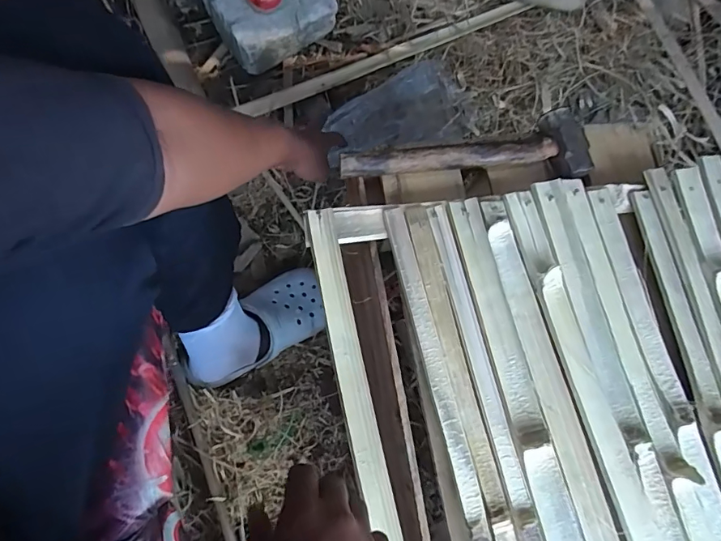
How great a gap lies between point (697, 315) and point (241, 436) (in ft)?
1.955

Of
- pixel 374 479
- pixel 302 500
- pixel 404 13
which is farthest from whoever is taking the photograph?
pixel 404 13

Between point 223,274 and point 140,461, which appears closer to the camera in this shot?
point 140,461

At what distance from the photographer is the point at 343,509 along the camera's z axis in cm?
28.9

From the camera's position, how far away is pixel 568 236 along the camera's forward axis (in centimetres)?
46.7

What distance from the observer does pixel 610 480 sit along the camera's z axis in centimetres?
40.5

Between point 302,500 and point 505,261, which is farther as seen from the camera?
point 505,261

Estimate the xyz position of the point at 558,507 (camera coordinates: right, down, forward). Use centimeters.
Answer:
(16.9, 20.2, 39.2)

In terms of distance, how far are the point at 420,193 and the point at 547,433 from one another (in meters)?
0.268

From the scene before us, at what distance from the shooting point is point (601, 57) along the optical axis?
913 millimetres

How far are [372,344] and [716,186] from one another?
414mm

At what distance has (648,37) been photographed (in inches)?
36.13

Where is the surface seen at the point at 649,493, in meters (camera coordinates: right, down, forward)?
(0.255, 0.197, 0.406)

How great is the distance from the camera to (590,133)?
0.538m

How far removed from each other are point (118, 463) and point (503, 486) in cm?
37.6

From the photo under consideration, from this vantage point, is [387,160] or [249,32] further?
[249,32]

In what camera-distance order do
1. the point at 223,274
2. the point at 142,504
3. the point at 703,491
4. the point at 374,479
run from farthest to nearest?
the point at 223,274, the point at 142,504, the point at 703,491, the point at 374,479

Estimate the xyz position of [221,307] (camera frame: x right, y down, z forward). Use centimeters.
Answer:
(-18.1, 4.8, 60.0)

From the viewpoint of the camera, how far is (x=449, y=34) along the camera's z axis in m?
0.902

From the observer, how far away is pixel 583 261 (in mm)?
463

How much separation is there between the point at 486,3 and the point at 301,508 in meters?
0.983

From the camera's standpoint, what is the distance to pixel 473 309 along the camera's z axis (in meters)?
0.437

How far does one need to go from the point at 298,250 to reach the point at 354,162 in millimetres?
369
